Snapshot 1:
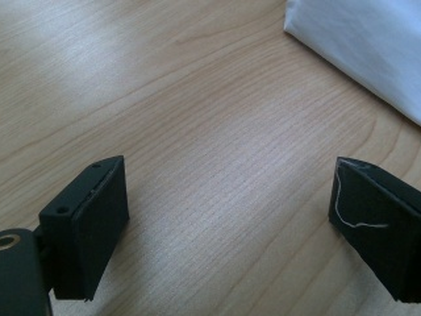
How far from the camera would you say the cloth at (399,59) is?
Relative to the camera, the cloth at (399,59) sits at a depth of 0.119 m.
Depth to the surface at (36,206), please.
The range from the camera to the surface at (36,206) is 0.104 m.
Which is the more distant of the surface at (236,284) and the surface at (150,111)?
For the surface at (236,284) versus the surface at (150,111), the deeper object is the surface at (150,111).
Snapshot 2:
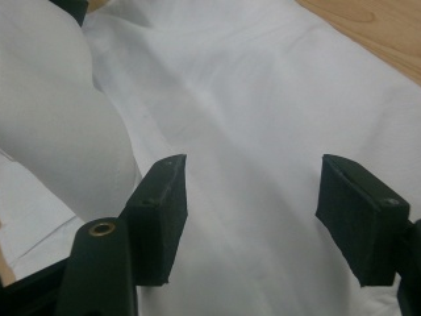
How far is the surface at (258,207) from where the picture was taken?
The distance from the camera to the surface at (258,207) is 0.136 m.
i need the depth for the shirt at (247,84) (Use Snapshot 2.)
The distance between the lens and the shirt at (247,84) is 0.175 m.
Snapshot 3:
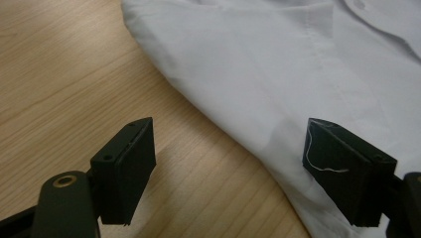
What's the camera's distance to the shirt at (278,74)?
From the viewpoint of this photo, the shirt at (278,74) is 0.137 m away.
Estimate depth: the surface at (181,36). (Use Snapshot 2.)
The camera sees the surface at (181,36) at a depth of 0.214 m.
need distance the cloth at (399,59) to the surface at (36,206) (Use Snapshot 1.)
The actual distance between the cloth at (399,59) and the surface at (36,206) is close to 0.155 m.
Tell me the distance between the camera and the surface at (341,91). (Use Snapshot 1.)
The surface at (341,91) appears at a camera distance of 0.133 m.
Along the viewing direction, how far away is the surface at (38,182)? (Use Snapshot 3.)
The estimated depth of the surface at (38,182) from the camera is 0.108 m.
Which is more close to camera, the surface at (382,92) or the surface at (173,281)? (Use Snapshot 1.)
Out of the surface at (382,92) and the surface at (173,281), closest to the camera is the surface at (173,281).
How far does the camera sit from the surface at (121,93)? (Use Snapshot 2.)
The surface at (121,93) lies at roughly 0.212 m from the camera.
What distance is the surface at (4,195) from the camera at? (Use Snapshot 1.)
The distance between the lens and the surface at (4,195) is 0.106 m.
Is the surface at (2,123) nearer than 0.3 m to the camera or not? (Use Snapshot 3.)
yep
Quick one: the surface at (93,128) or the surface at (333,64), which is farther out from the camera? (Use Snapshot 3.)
Checking the surface at (333,64) against the surface at (93,128), the farther from the camera turns out to be the surface at (333,64).
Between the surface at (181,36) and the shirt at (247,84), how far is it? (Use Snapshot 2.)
Measured point to point, the shirt at (247,84) and the surface at (181,36) are 0.075 m apart.
